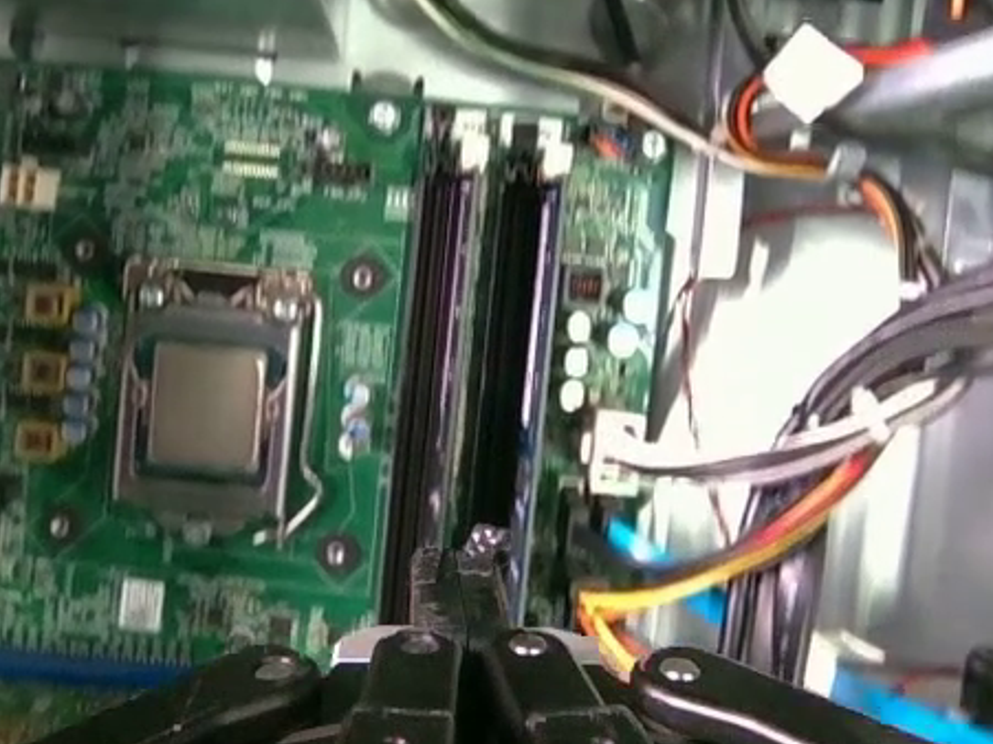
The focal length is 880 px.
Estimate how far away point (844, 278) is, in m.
0.253
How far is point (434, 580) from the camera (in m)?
0.139
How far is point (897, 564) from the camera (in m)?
0.255
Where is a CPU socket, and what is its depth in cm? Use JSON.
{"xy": [221, 335], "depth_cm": 23.1}
